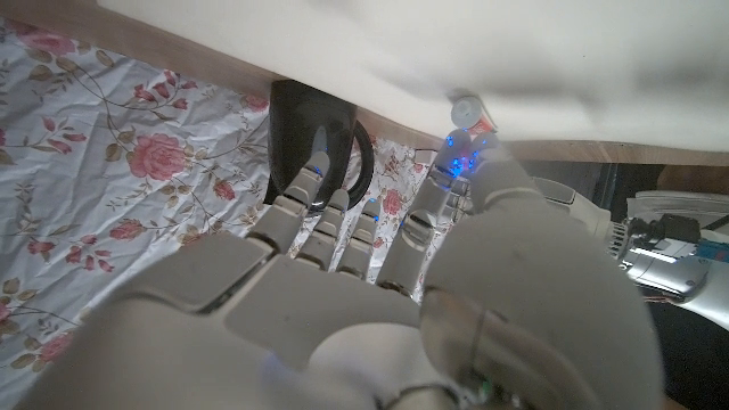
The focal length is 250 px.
Quick one: how much further out is the surface at x=410, y=201 than the surface at x=92, y=160? (Unit: centimetres) Round it. Number only.
50
The surface at x=404, y=182: more than 200 cm from the lens or not? Yes or no?
No
Distance from the surface at x=404, y=182 to the kettle near x=313, y=131? (Unit: centimetres) Round it. Number only.
53
How do the surface at x=519, y=64 and the kettle near x=313, y=131 compare, which is closer to the camera?
surface at x=519, y=64
Do you think the surface at x=638, y=140 or the surface at x=251, y=198 is closer to the camera?
surface at x=638, y=140
Give the depth of the surface at x=406, y=98 relative to the camera. (Unit: centimetres) Round it. Number only.
37
dist the surface at x=410, y=201 to the surface at x=406, y=98? (Unit: centimetres) Round it. Number only.
57
